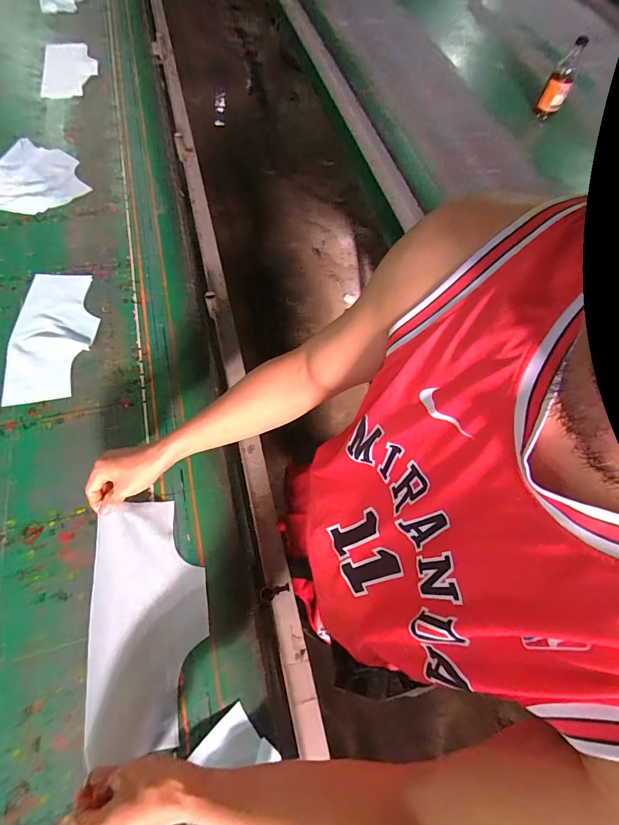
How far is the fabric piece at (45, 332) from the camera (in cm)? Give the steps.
Opposite edges: (76, 275), (27, 404)
True span ≈ 26.3 cm
Span in the image = √((76 − 27)² + (404 − 275)²) = 138 px
Focal length ≈ 370 px
Depth = focal length × true span ÷ span in the image = 370 × 26.3 ÷ 138 = 70.5 cm
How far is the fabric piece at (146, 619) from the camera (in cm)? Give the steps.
Opposite edges: (153, 502), (142, 756)
True span ≈ 34.5 cm
Span in the image = √((153 − 142)² + (756 − 502)²) = 254 px
Depth = focal length × true span ÷ span in the image = 370 × 34.5 ÷ 254 = 50.3 cm
